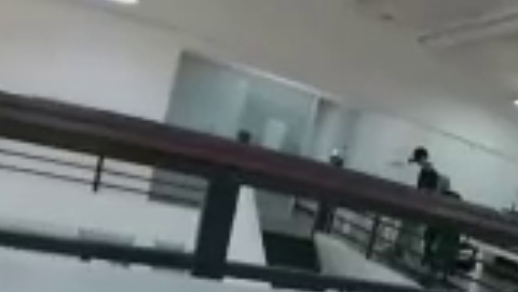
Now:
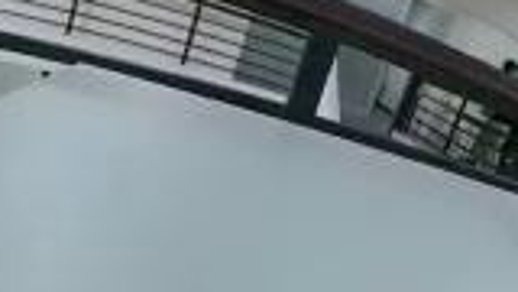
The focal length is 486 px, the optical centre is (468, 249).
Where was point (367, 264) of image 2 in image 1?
out of view
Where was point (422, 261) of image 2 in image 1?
out of view
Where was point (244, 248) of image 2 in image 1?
out of view
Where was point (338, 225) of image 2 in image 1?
out of view
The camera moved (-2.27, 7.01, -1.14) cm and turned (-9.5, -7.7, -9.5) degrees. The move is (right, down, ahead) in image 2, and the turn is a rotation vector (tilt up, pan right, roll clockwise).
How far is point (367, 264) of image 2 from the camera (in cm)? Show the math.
In image 1: out of view, so can't triangulate
Depth by eye ≈ 39.5 cm
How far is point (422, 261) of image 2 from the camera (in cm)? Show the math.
In image 1: out of view, so can't triangulate
Depth by eye ≈ 45.2 cm
